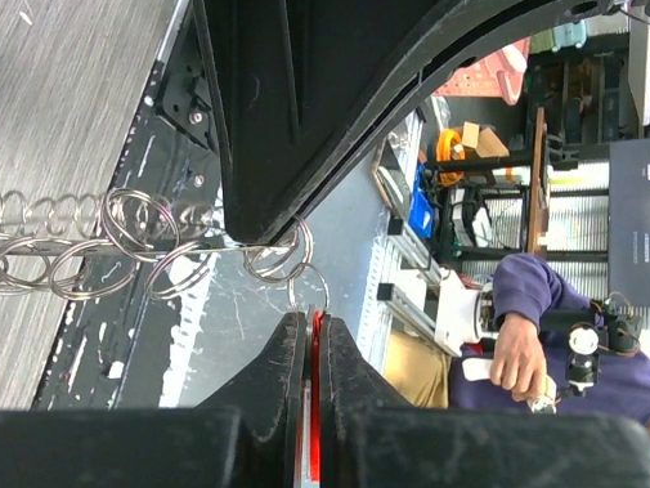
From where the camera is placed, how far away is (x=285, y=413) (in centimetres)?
7.5

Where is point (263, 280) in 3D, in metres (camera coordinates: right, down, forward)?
(-0.063, 0.037, 0.513)

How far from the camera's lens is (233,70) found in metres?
0.14

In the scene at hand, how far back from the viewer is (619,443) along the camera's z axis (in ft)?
0.11

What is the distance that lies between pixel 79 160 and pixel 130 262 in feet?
0.28

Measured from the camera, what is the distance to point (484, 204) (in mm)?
4046

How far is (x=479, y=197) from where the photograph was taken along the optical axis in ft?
13.27

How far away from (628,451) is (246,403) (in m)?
0.06

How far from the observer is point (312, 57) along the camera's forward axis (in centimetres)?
13.3

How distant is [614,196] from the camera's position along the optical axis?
3681mm

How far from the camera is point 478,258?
392.7cm

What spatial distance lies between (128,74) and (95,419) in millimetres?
413

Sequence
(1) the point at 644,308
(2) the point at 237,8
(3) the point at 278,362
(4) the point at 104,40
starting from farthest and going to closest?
(1) the point at 644,308
(4) the point at 104,40
(2) the point at 237,8
(3) the point at 278,362

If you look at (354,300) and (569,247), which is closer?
(354,300)

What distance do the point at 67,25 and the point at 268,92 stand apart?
11.33 inches

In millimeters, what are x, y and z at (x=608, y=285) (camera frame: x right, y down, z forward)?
(2006, 293, 3577)

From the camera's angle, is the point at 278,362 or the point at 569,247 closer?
the point at 278,362

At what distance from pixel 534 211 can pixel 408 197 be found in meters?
2.26

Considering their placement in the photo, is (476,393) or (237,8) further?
(476,393)

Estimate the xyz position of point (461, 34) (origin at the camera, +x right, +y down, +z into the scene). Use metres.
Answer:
(0.033, -0.050, 0.123)

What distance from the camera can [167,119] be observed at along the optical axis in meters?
0.42

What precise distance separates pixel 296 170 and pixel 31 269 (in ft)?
0.88

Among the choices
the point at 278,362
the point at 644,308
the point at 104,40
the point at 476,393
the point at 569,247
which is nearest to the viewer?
the point at 278,362
